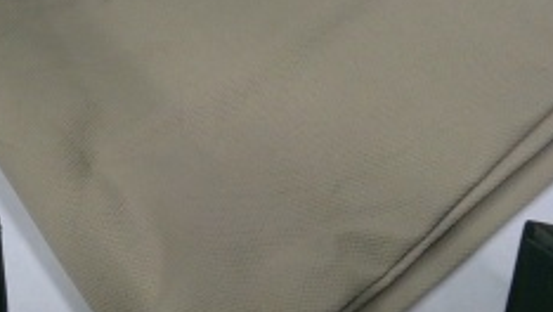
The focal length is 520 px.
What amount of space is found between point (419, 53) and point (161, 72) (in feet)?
0.299

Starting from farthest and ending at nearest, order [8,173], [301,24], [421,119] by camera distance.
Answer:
[301,24] > [421,119] > [8,173]

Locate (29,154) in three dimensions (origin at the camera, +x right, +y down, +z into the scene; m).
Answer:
(-0.077, -0.001, 0.151)

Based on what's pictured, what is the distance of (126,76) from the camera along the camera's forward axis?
182 mm

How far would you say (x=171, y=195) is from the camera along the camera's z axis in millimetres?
149

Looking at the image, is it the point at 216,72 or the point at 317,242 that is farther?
the point at 216,72

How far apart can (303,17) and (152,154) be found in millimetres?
84

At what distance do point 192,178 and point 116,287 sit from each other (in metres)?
0.043

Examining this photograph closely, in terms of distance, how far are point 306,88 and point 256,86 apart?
17mm

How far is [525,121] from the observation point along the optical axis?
172 mm

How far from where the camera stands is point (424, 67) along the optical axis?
0.612 ft

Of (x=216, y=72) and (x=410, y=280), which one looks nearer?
(x=410, y=280)

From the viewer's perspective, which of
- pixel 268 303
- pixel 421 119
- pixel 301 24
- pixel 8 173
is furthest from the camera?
pixel 301 24

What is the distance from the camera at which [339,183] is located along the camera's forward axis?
0.154 m

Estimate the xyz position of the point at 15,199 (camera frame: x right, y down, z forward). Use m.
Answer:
(-0.086, 0.014, 0.159)

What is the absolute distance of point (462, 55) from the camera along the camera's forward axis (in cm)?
19.0

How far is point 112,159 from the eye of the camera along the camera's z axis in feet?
0.512

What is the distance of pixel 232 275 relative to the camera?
130mm

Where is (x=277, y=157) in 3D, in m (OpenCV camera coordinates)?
(0.000, 0.001, 0.161)

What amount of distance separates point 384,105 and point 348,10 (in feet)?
0.166

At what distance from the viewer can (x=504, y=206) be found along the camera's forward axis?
0.154 meters

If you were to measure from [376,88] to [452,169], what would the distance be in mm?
38

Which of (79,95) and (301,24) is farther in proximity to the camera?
(301,24)
